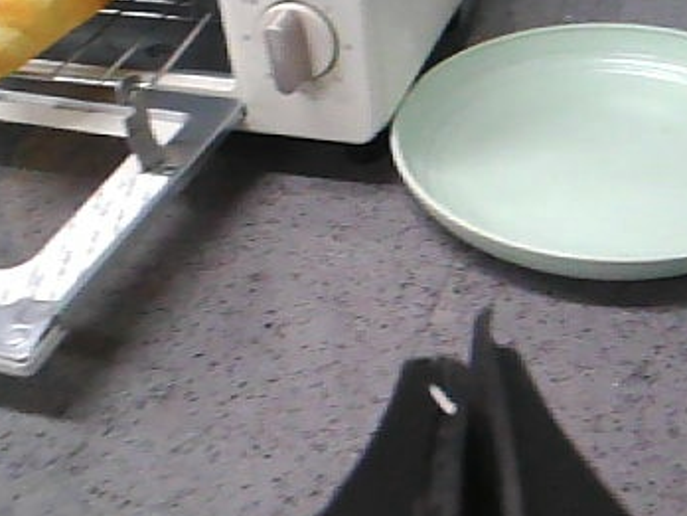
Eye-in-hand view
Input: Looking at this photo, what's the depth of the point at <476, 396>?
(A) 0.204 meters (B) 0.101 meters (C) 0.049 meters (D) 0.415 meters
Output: B
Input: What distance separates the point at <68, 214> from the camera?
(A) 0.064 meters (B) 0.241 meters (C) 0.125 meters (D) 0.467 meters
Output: D
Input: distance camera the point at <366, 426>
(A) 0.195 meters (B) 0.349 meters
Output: B
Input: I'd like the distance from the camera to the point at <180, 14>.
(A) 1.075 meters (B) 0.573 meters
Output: B
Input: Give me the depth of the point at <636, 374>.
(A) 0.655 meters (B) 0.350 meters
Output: B
